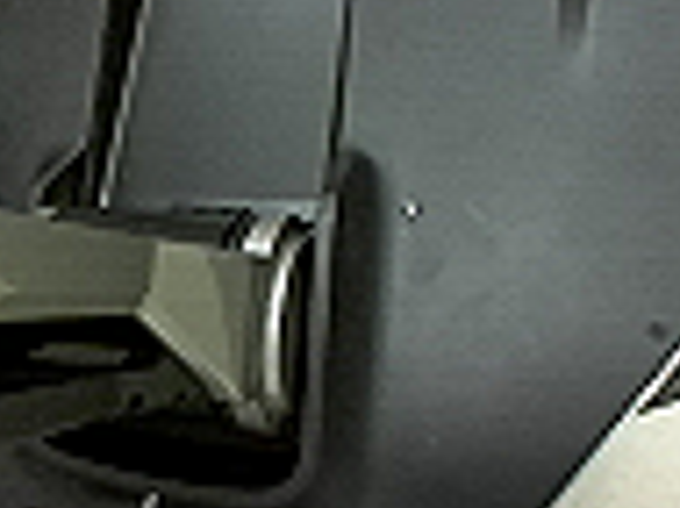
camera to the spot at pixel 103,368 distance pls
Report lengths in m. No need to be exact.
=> That's 0.25 m.
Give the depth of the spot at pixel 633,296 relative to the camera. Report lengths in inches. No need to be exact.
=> The camera is 15 in from the spot at pixel 633,296.
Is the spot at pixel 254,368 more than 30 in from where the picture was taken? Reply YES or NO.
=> NO.
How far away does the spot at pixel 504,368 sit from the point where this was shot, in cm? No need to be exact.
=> 38 cm from the camera.
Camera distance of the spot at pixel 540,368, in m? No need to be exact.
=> The spot at pixel 540,368 sits about 0.38 m away.
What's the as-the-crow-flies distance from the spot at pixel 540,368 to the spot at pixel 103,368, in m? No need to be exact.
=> Looks like 0.24 m.
